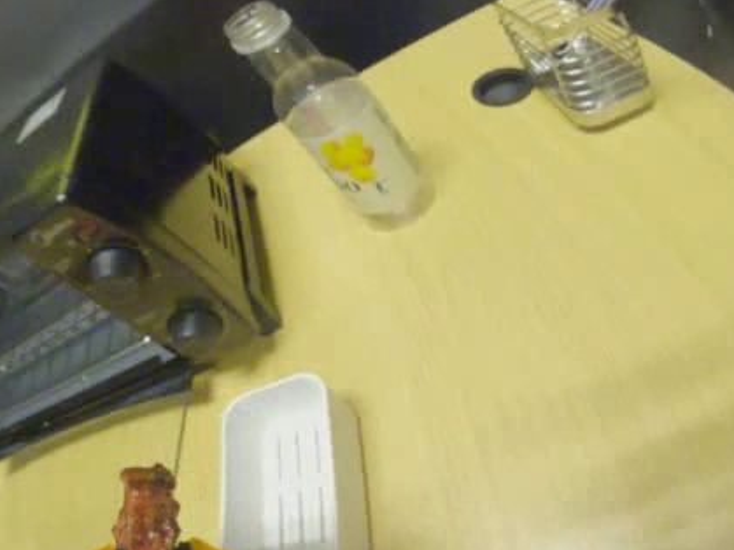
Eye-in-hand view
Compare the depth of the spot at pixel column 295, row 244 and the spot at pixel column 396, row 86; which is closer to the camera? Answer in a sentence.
For the spot at pixel column 295, row 244 versus the spot at pixel column 396, row 86, closer to the camera is the spot at pixel column 295, row 244.
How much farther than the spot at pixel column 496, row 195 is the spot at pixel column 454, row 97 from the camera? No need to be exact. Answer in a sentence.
The additional distance from the camera to the spot at pixel column 454, row 97, beyond the spot at pixel column 496, row 195, is 0.09 m.
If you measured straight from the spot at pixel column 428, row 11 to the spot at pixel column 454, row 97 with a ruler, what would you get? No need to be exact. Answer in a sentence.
A string stretched from the spot at pixel column 428, row 11 to the spot at pixel column 454, row 97 would measure 0.22 m.
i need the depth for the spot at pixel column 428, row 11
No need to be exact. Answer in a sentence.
Judging by eye, the spot at pixel column 428, row 11 is 0.62 m from the camera.
